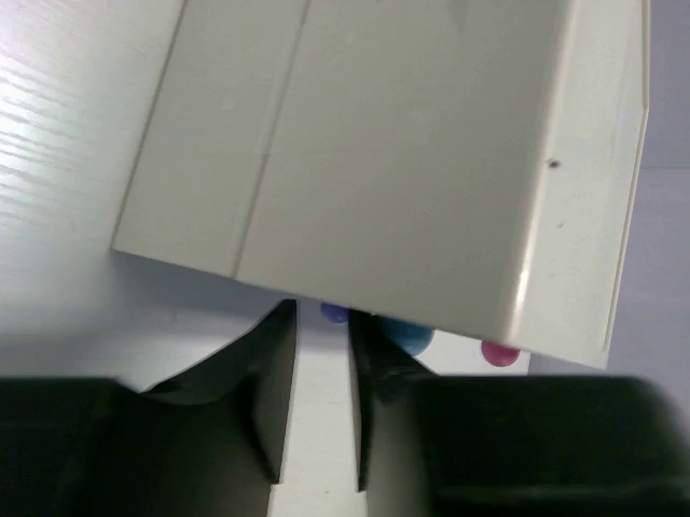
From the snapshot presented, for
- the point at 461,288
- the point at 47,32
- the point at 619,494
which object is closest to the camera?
the point at 619,494

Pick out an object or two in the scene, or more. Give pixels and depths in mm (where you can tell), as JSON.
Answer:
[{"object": "pink knob", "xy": [499, 352]}, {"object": "blue knob", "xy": [412, 336], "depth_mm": 127}]

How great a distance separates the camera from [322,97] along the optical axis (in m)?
0.119

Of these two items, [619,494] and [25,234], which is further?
[25,234]

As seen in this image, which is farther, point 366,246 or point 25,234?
point 25,234

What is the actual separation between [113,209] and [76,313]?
0.045 meters

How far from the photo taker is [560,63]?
0.087 meters

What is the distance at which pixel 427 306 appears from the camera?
0.094 m

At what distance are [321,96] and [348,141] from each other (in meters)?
0.018

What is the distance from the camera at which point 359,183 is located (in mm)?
108

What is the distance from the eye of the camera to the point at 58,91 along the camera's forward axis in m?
0.153

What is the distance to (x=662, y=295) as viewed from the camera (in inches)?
29.46

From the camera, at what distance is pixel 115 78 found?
0.548 ft

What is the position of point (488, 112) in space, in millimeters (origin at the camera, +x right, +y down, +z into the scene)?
(33, -33, 91)

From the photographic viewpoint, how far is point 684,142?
0.683 meters

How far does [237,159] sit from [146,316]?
0.095m

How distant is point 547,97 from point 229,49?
11.4cm

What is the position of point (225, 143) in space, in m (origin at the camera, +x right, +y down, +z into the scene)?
(-0.038, -0.040, 0.143)
